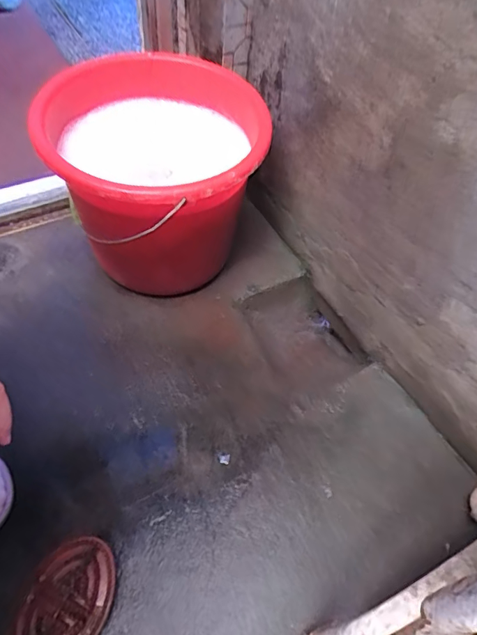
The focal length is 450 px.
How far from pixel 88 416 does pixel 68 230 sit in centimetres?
37.5

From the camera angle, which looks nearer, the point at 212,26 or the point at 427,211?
the point at 427,211

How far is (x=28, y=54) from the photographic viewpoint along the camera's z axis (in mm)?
1107

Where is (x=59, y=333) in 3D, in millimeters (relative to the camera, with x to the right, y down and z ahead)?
(-297, 26, 740)

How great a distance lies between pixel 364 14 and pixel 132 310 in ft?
1.774

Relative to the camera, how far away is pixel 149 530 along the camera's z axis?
23.39 inches

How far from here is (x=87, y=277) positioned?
799 mm

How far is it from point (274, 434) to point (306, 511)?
120mm

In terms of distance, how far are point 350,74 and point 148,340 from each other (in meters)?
0.495

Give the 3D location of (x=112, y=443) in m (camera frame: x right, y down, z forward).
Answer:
(-0.188, 0.189, 0.666)

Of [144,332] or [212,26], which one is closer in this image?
[212,26]

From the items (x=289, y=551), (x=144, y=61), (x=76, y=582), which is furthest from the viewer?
(x=144, y=61)

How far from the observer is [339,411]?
2.366ft

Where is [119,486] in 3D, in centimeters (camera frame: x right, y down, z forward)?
(-16.8, 23.8, 62.9)

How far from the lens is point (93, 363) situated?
725 millimetres

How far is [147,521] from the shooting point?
602 millimetres

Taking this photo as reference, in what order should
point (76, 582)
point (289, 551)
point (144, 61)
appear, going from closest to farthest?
point (76, 582), point (289, 551), point (144, 61)

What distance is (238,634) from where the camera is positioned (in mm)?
533

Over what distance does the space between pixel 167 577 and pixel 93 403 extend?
10.71 inches

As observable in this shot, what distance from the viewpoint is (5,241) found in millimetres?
830

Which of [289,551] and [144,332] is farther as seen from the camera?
[144,332]

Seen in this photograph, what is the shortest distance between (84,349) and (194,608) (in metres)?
0.408

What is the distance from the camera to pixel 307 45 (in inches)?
22.94
